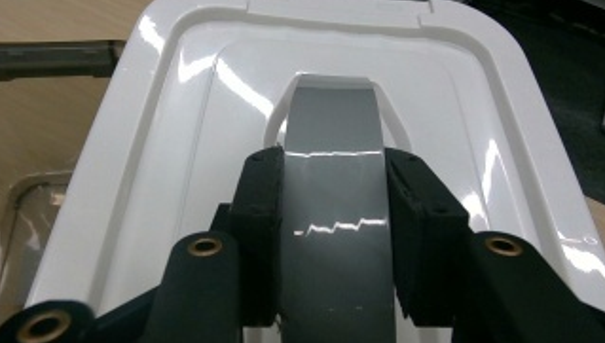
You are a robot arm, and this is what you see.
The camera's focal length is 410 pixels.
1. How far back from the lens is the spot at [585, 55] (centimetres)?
181.3 cm.
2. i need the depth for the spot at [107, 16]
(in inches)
Depth: 20.5 in.
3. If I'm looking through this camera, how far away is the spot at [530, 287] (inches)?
It's about 2.4 in away.
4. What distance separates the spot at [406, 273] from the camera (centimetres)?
Looks like 8.3 cm.
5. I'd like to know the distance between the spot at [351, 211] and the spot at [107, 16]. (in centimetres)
I'd say 54.6 cm.
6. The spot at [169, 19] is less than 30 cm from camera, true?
yes
